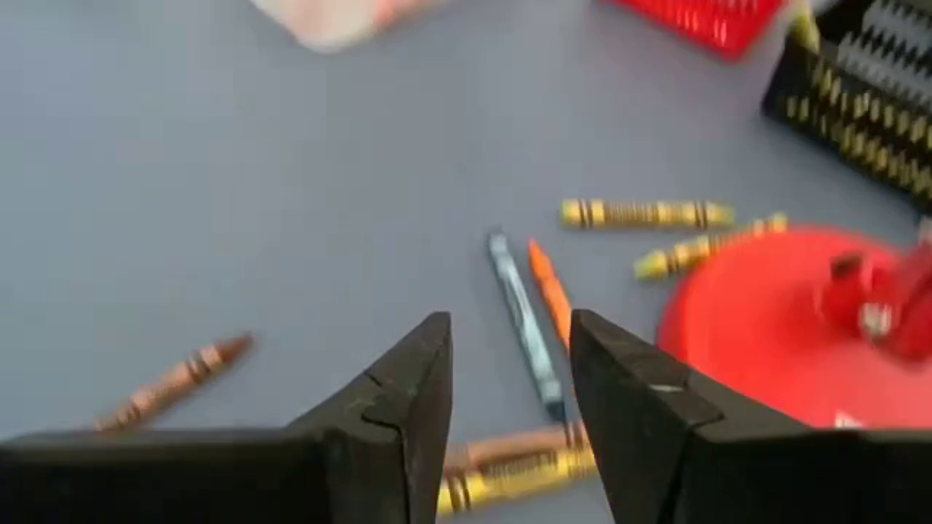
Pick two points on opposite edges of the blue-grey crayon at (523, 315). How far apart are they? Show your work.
True span ≈ 9.1 cm
Edge pixels: (494, 232), (562, 424)
Span in the image = √((562 - 494)² + (424 - 232)²) = 204 px
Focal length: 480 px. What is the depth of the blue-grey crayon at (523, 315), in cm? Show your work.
Depth = focal length × true span / span in the image = 480 × 9.1 / 204 = 21.4 cm
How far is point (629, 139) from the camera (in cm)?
27.8
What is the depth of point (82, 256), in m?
0.208
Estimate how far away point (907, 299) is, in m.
0.143
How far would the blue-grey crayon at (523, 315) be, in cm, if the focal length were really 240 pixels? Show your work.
Depth = focal length × true span / span in the image = 240 × 9.1 / 204 = 10.7 cm
